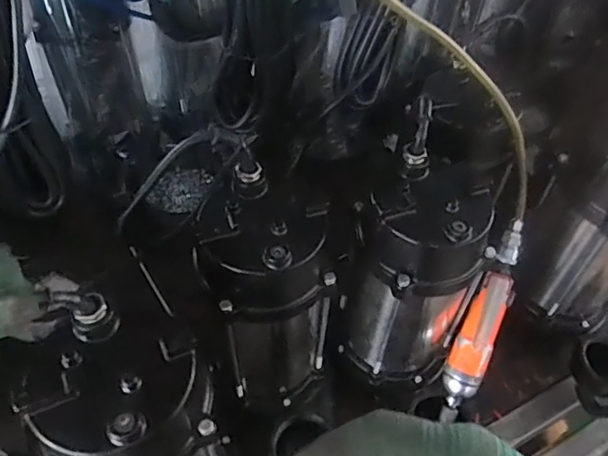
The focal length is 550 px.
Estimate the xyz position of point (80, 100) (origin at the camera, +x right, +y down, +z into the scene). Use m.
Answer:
(-0.319, -0.182, 0.796)

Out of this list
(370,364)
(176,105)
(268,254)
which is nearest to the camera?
(268,254)

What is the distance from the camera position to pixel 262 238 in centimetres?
49.2

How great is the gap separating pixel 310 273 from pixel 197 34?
0.408 metres

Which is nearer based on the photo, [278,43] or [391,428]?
[391,428]

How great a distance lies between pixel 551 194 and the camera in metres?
0.630

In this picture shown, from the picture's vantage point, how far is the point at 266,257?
440 mm

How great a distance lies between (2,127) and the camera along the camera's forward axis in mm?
413

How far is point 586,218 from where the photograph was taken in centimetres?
57.2

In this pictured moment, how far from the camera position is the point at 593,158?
56.6cm

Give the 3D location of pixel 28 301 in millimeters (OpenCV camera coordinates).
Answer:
(-168, 45, 341)

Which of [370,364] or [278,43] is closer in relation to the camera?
[278,43]

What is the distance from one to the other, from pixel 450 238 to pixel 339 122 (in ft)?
1.964

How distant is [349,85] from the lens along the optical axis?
1.868 feet

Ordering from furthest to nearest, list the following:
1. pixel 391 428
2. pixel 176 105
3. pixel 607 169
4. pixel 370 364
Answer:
pixel 176 105, pixel 370 364, pixel 607 169, pixel 391 428

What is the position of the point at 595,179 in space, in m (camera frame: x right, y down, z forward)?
(0.305, -0.051, 0.561)

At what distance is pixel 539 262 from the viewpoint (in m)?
0.672

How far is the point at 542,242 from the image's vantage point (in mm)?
657

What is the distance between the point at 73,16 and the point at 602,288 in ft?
2.470

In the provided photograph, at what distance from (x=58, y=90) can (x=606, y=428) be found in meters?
0.886

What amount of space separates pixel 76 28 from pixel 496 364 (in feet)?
2.357

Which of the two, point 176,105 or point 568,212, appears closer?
point 568,212
